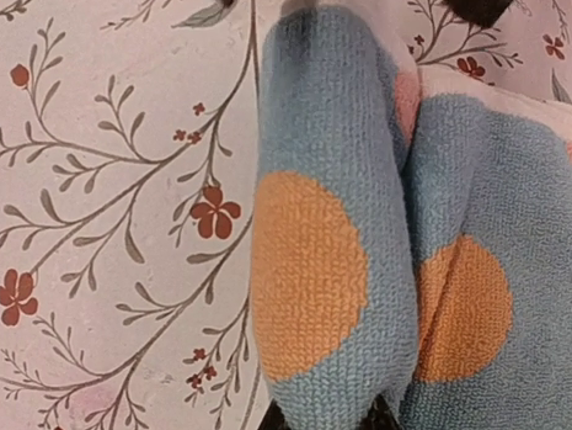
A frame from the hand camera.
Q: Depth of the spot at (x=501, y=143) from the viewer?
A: 122 mm
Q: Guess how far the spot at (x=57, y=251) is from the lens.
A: 121 mm
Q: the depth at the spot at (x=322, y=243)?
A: 80 mm
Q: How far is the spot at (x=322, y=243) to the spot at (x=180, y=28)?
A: 98 mm
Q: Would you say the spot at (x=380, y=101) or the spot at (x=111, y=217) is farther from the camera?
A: the spot at (x=111, y=217)
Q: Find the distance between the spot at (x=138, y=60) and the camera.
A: 131 mm
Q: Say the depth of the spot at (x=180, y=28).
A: 134 mm
